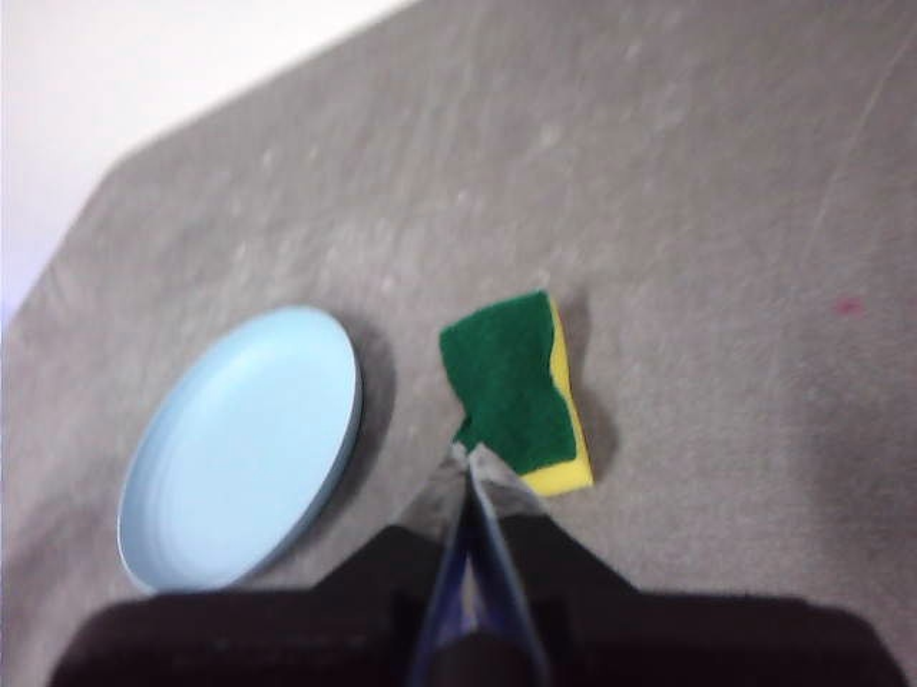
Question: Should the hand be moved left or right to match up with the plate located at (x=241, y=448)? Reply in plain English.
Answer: Compared with the jaws, the plate located at (x=241, y=448) is off to the left.

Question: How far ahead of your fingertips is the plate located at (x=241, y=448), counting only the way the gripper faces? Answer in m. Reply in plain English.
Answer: The approach depth from the fingertips to the plate located at (x=241, y=448) is about 0.266 m.

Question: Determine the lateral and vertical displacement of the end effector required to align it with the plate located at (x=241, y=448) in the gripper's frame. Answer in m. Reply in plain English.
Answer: Aligning the claw with the plate located at (x=241, y=448) in the gripper frame takes 0.153 m left and 0.153 m down.

